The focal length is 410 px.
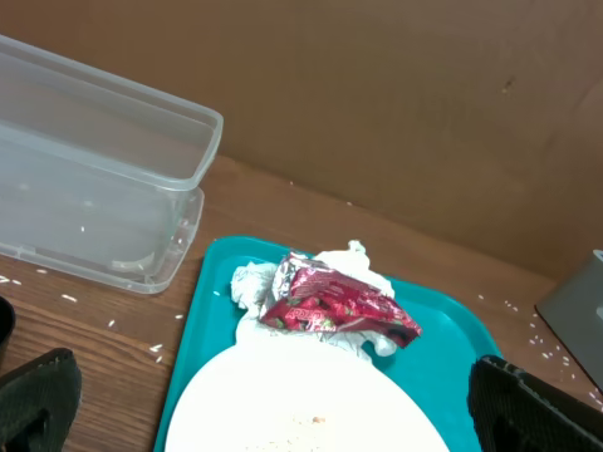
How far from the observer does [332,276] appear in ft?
1.091

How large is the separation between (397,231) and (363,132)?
0.154 meters

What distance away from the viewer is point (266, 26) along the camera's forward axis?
0.522m

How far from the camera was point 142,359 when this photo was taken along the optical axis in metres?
0.271

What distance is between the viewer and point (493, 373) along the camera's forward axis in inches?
3.51

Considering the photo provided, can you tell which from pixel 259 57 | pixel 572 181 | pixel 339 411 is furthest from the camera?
pixel 572 181

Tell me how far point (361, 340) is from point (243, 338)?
0.335 feet

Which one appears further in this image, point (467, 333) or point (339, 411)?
point (467, 333)

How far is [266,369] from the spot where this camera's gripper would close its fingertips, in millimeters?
198

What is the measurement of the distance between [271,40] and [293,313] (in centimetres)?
37.2

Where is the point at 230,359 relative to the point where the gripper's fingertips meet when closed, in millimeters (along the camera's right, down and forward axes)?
(-41, 55, 173)

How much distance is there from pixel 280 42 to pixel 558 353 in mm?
511

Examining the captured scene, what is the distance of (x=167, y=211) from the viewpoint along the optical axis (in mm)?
295

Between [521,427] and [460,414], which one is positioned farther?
[460,414]

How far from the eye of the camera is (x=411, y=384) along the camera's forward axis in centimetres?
34.6

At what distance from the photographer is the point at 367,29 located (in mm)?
519

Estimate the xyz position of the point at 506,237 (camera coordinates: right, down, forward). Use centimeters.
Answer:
(32.1, 1.9, 65.7)

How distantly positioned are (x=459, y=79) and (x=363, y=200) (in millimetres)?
209

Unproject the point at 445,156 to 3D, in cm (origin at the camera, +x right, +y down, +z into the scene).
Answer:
(20.5, -10.0, 59.5)

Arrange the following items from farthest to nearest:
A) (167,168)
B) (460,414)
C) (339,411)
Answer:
(167,168), (460,414), (339,411)

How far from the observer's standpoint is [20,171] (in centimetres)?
27.2

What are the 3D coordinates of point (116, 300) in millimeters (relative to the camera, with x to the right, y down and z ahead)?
(-142, 57, 304)

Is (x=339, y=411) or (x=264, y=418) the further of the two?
(x=339, y=411)

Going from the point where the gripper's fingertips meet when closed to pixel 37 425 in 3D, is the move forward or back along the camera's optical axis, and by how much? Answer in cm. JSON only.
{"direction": "back", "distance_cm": 1.7}

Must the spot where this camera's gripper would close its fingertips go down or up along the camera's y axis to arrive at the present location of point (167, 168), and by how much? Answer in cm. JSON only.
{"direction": "up", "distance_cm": 9.6}

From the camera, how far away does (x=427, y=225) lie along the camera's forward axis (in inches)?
25.67

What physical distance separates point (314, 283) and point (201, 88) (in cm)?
36.8
